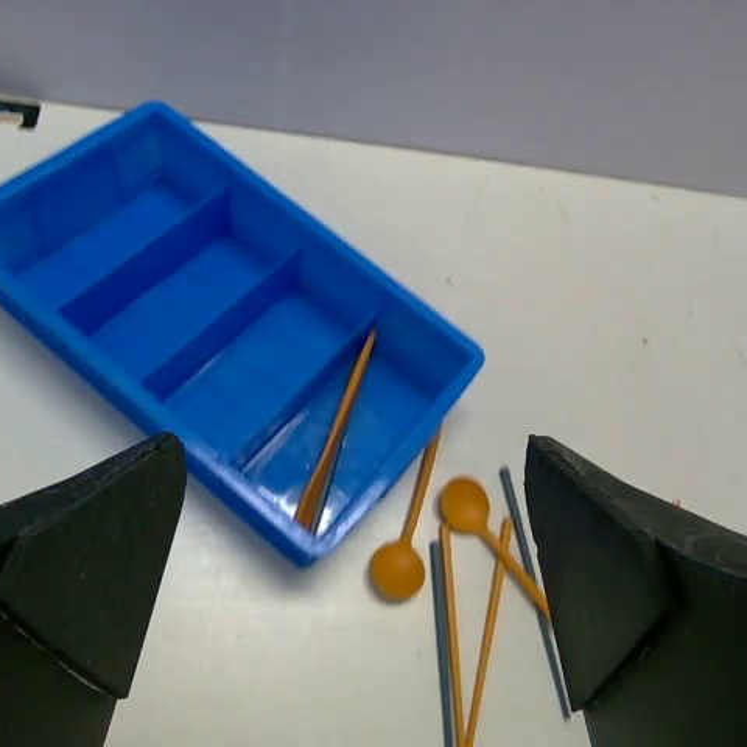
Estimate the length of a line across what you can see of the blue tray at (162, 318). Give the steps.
Real span ≈ 34.8 cm
Edge pixels: (46, 160), (404, 470)
Apparent span = √((404 − 46)² + (470 − 160)²) = 474 px
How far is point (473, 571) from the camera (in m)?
0.468
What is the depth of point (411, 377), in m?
0.520
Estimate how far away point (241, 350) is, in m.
0.503
